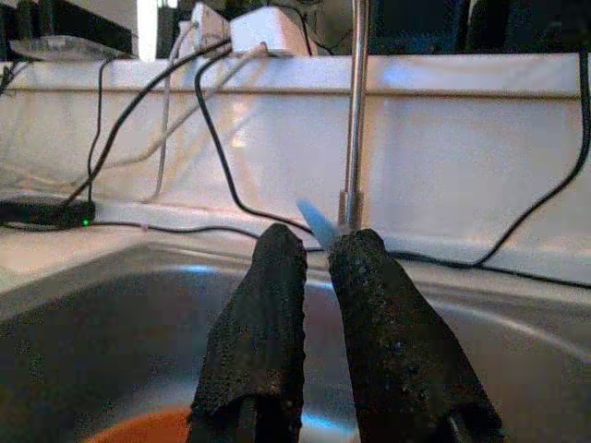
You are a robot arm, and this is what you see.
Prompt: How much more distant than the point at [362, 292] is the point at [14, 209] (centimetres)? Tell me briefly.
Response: 45.8 cm behind.

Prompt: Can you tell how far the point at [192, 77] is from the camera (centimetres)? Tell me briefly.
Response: Estimated at 46.7 cm.

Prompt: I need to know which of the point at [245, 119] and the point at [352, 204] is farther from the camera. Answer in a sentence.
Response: The farther one is the point at [245, 119].

